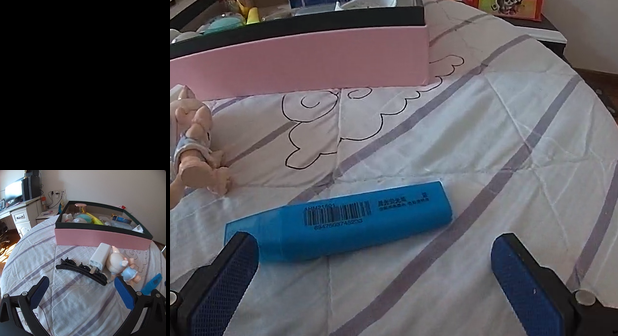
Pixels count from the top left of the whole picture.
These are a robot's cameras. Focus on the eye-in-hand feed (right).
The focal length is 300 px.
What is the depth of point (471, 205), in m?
0.137
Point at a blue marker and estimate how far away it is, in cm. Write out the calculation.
Location: (340, 222)
Edge pixels: (333, 198), (342, 253)
Apparent size = sqrt((342 - 333)**2 + (253 - 198)**2) = 56 px
Actual size ~ 2.5 cm
Depth = focal length * actual size / apparent size = 300 * 2.5 / 56 = 13.4 cm
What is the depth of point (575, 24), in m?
1.224
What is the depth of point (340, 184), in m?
0.155
